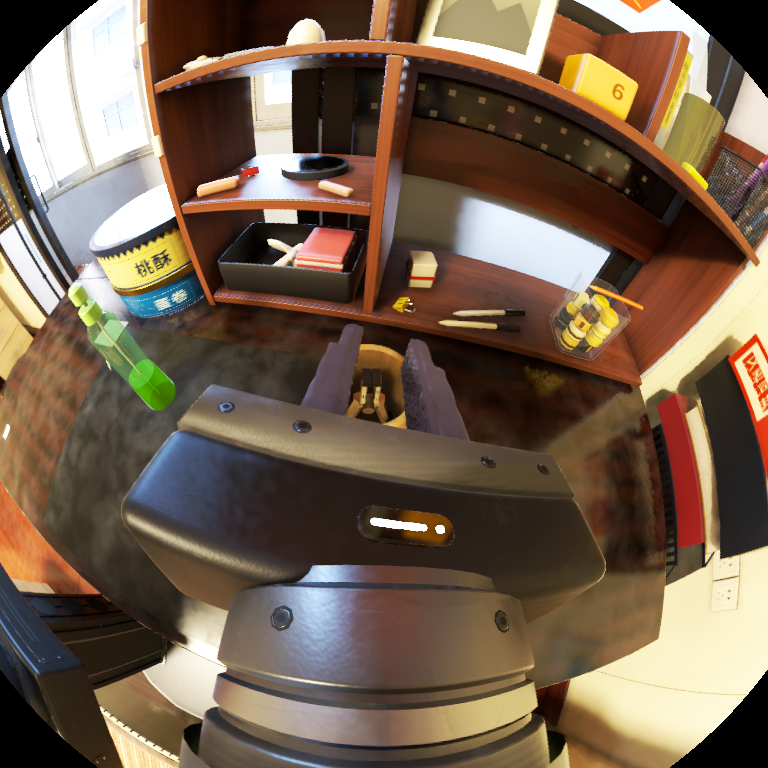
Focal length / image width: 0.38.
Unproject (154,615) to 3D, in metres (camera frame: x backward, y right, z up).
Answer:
(-0.181, -0.270, -0.272)

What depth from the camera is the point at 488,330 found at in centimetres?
41.9

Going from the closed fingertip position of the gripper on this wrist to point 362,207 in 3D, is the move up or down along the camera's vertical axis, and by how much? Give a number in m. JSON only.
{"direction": "up", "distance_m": 0.164}

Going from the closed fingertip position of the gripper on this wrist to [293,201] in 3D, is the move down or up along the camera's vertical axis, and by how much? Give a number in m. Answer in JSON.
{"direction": "up", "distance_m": 0.179}

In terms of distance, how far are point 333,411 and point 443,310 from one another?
37.4 centimetres

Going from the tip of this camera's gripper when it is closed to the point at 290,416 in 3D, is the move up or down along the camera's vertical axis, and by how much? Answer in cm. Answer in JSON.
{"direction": "down", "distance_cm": 3.1}

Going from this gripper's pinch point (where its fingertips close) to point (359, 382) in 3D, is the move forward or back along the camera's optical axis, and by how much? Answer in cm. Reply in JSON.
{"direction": "forward", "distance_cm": 11.4}

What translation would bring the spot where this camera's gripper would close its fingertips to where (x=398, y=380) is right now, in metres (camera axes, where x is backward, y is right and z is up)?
(-0.087, 0.014, -0.019)

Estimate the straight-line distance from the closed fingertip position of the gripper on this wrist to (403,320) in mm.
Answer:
237

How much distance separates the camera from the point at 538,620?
0.747 feet

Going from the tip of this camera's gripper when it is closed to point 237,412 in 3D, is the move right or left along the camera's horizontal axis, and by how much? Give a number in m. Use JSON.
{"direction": "left", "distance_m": 0.036}

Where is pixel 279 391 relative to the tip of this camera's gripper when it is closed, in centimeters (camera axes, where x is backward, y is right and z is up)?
(-17.0, -13.4, -3.2)

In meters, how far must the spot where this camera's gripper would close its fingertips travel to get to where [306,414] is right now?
0.117

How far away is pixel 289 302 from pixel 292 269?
0.058m

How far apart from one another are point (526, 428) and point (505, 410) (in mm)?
40

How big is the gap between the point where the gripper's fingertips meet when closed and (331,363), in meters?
0.067

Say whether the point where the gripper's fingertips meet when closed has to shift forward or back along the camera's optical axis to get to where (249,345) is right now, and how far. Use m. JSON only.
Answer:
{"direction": "forward", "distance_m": 0.202}

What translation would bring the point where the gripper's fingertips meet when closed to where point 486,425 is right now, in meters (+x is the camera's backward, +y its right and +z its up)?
(-0.175, 0.135, -0.077)

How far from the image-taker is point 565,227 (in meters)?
0.439

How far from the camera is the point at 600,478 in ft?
1.082
